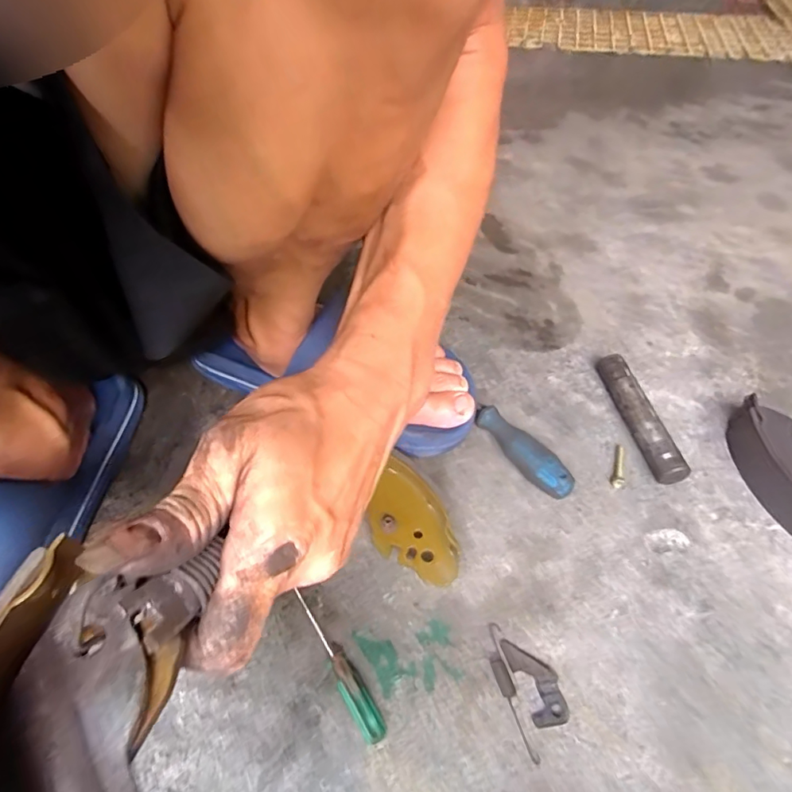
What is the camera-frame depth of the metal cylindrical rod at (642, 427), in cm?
43.0
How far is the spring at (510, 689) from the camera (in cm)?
31.1
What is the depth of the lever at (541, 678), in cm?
31.3
